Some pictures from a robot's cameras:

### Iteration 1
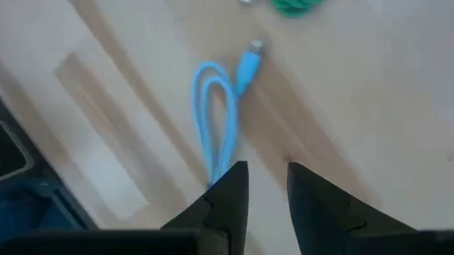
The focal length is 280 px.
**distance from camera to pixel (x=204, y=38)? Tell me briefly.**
It's 16.2 centimeters away.


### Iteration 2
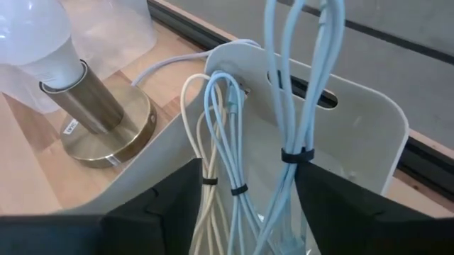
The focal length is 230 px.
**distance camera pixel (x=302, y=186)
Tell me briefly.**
That's 9.7 centimeters.

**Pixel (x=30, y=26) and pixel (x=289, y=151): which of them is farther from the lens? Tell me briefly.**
I'd go with pixel (x=30, y=26).

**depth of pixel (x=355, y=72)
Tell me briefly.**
Around 131.8 centimeters.

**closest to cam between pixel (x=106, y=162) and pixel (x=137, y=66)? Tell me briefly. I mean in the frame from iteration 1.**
That would be pixel (x=137, y=66).


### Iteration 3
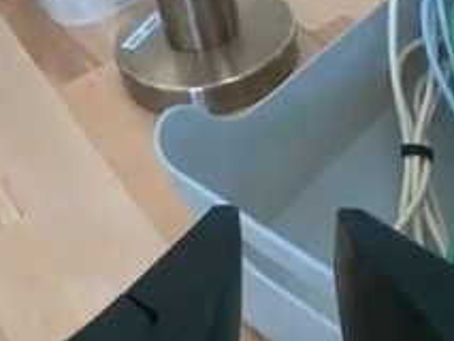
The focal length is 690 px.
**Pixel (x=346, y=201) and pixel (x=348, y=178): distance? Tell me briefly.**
roughly 1.3 centimeters

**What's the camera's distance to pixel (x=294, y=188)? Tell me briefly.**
28.8 centimeters, roughly.


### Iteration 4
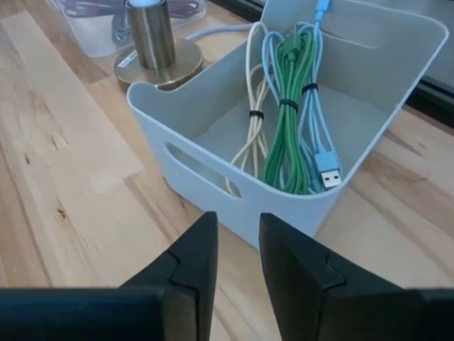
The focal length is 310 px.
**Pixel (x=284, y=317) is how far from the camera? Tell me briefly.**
It's 8.2 centimeters away.


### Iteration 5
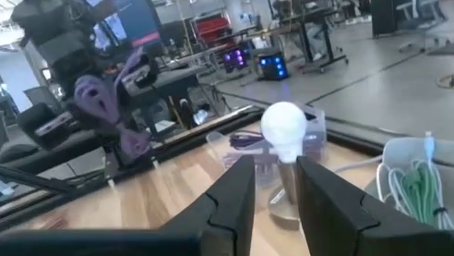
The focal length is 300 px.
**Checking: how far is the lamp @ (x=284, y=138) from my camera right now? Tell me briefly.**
Looks like 36.4 centimeters.

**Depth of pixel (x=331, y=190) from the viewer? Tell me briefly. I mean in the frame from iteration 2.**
Close to 7.6 centimeters.

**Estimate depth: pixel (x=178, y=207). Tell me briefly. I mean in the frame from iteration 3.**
It's 30.0 centimeters away.

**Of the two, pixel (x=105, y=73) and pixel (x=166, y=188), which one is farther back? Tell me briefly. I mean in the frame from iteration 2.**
Pixel (x=105, y=73), by depth.

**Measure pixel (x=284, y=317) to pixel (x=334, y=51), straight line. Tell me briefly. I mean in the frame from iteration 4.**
Close to 25.7 centimeters.

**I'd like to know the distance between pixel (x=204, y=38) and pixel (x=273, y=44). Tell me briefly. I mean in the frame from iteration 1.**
It's about 4.2 centimeters.

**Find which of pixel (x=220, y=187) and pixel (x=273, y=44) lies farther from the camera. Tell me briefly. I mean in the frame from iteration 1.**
Pixel (x=273, y=44), it's more distant.

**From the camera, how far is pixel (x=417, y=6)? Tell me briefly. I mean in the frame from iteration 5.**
Estimated at 402.2 centimeters.

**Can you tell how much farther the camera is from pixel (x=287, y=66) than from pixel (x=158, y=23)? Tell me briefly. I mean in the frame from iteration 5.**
I'd say 400.0 centimeters.

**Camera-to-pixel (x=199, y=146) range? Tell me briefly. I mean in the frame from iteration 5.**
77.4 centimeters from the camera.

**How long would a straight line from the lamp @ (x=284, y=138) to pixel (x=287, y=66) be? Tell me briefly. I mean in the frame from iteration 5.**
Straight line: 482.9 centimeters.

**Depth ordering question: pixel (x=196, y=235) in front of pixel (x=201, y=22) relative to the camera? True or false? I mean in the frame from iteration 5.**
True.

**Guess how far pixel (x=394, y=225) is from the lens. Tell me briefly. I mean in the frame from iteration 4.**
Around 21.6 centimeters.

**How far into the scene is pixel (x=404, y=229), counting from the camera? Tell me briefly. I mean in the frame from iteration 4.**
Close to 21.4 centimeters.

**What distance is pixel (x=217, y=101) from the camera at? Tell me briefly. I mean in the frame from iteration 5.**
377.3 centimeters, roughly.

